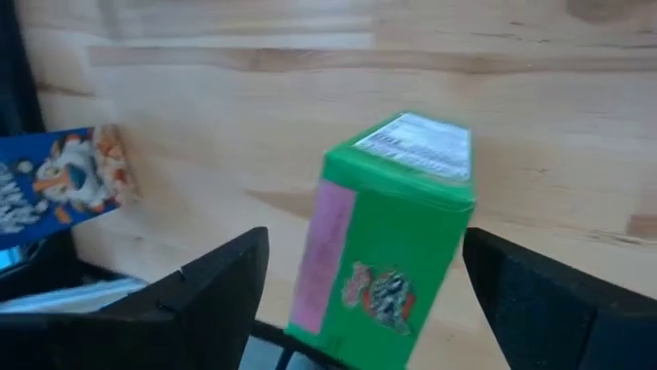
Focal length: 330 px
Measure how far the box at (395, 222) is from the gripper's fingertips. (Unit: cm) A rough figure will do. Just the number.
2
